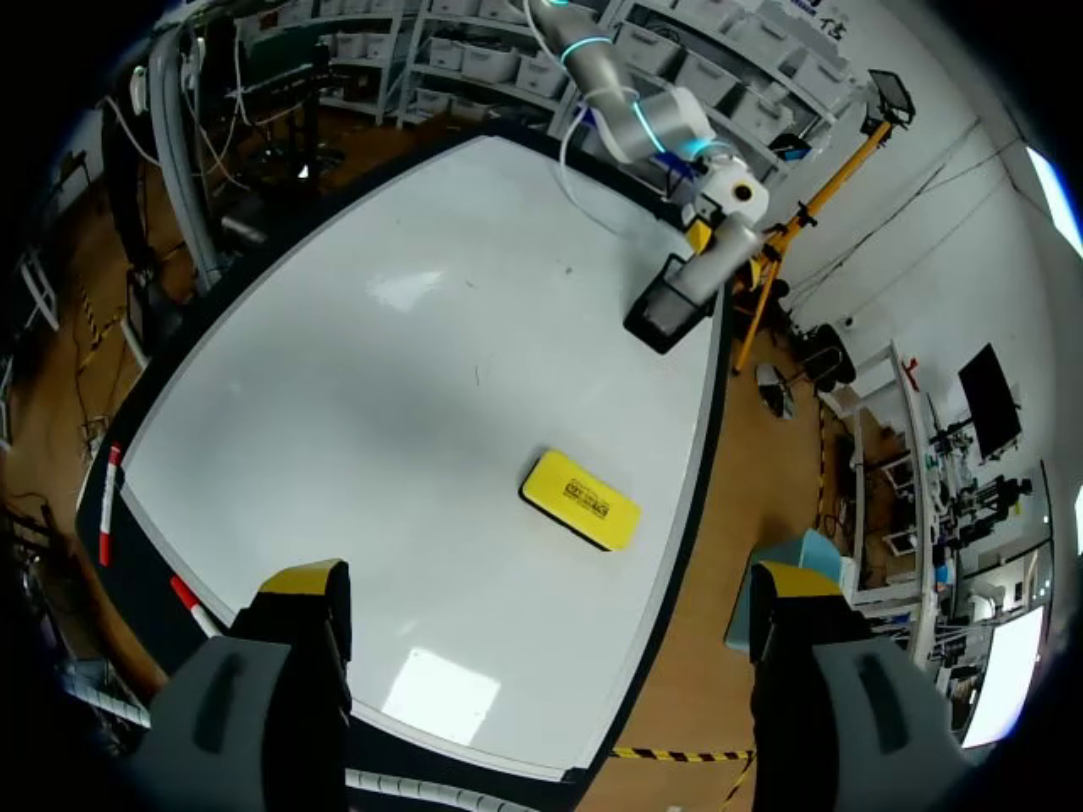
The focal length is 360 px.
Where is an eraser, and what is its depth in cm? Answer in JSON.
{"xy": [579, 501], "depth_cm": 31.5}
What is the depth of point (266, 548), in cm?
22.0
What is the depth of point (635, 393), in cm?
41.7
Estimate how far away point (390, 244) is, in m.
0.388
